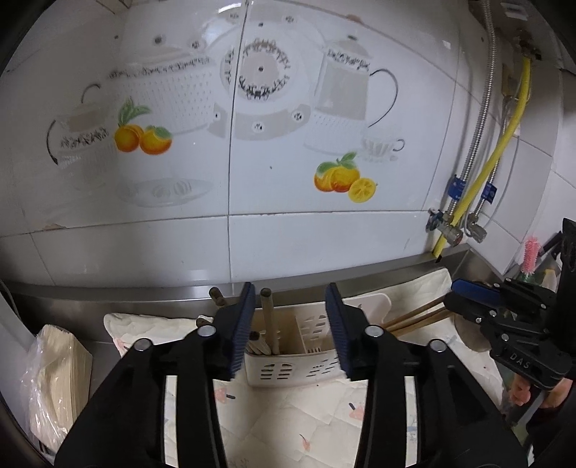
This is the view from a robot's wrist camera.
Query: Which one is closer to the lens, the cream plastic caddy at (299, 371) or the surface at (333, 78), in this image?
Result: The surface at (333, 78)
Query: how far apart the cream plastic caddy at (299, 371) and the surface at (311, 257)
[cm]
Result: Approximately 16.5 centimetres
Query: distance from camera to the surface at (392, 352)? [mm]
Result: Approximately 66 millimetres
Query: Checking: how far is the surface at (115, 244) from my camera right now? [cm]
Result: Approximately 21.7 centimetres
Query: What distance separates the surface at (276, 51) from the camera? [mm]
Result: Approximately 163 millimetres
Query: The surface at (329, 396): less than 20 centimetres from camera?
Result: No
